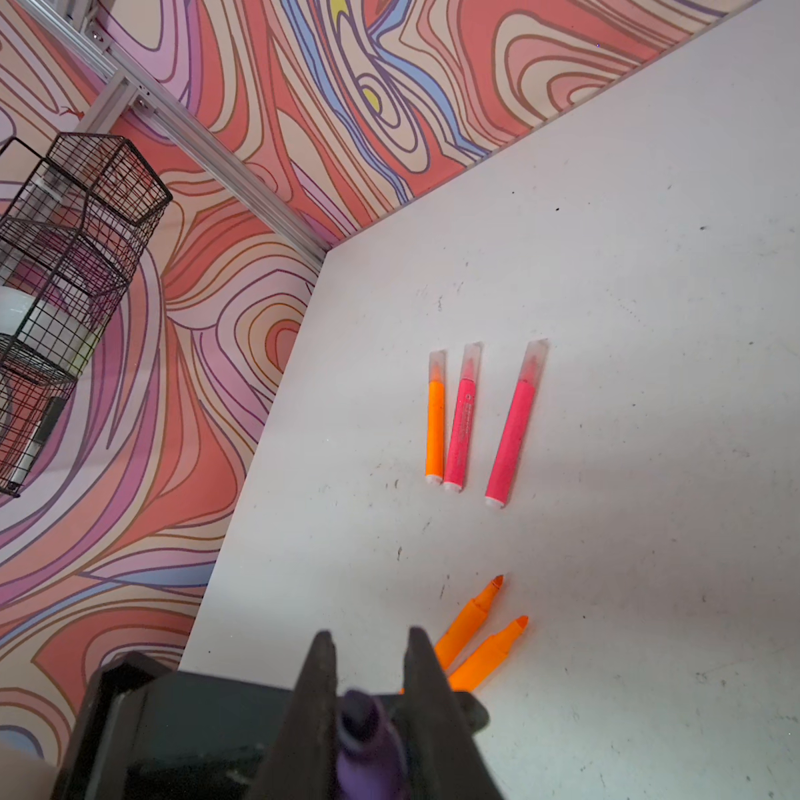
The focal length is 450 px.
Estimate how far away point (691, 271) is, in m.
0.327
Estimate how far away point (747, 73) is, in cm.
36.9
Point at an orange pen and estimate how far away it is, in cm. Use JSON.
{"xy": [481, 665], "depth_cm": 29.9}
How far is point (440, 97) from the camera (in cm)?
57.4
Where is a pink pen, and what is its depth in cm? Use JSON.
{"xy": [534, 357], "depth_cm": 38.3}
